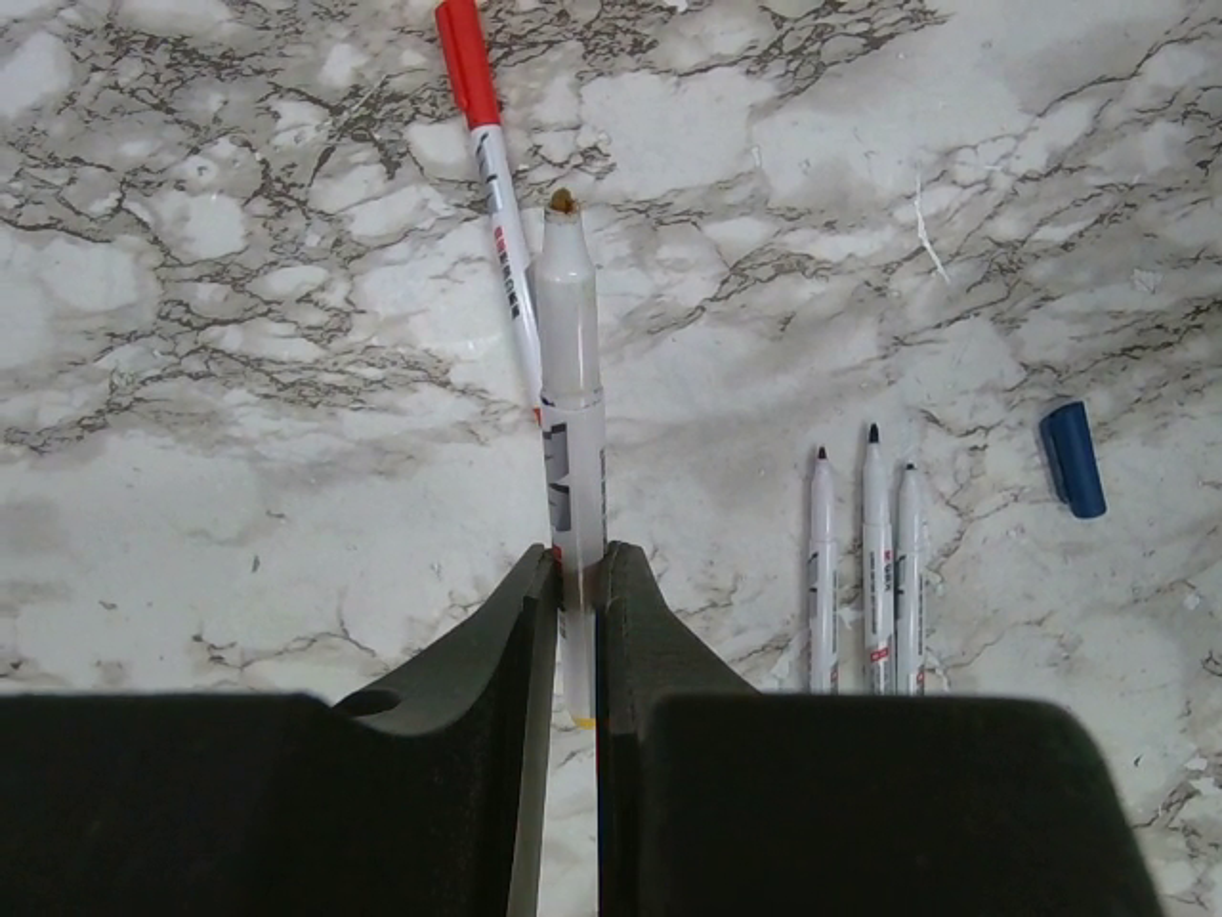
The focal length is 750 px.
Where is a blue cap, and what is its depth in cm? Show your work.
Pixel: (1066, 428)
Edges: (1060, 407), (1084, 519)
Size in pixels = √((1084 − 1060)² + (519 − 407)²) = 115 px
True size ≈ 4.2 cm
Depth = focal length × true size ÷ size in pixels = 750 × 4.2 ÷ 115 = 27.4 cm
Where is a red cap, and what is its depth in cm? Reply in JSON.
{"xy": [464, 48], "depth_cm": 23.5}
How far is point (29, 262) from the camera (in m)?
0.249
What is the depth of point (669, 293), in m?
0.259
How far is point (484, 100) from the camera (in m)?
0.238
